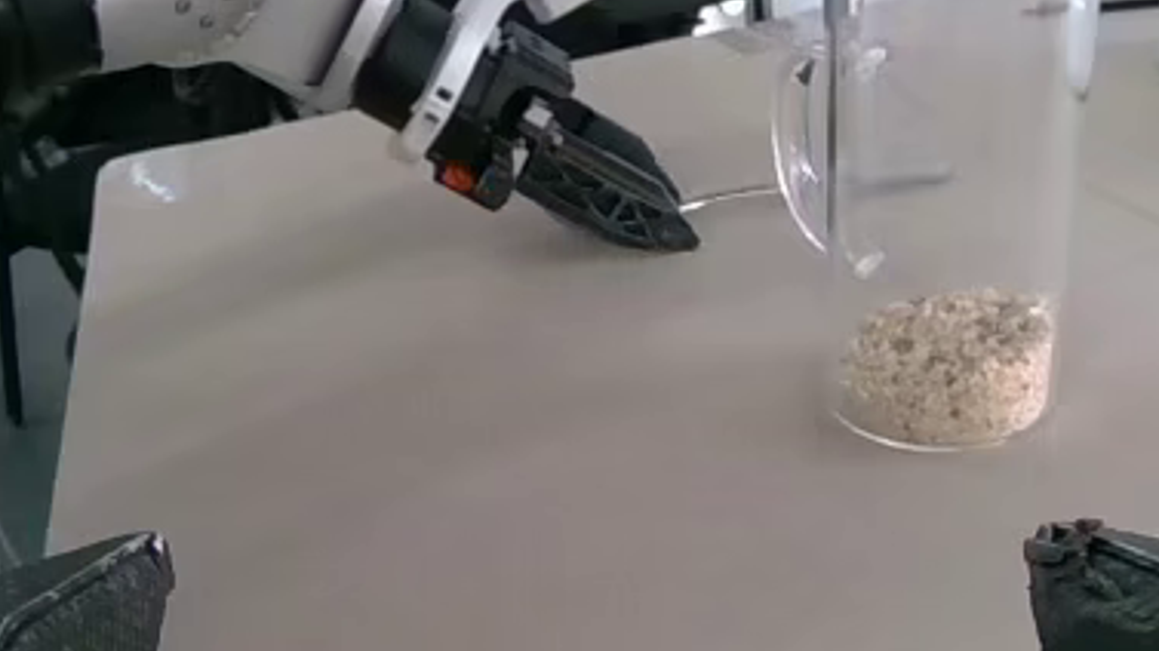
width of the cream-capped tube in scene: no cream-capped tube in this image
